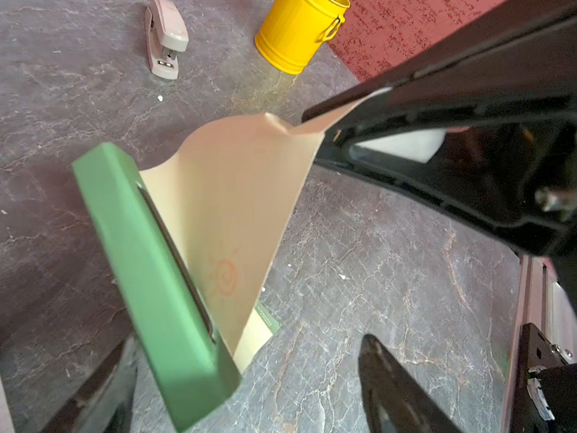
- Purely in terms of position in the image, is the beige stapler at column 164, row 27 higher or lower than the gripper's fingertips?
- Higher.
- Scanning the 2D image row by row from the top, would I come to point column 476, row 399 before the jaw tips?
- No.
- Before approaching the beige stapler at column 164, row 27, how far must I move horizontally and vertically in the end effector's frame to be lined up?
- 0.083 m to the left, then 0.066 m up.
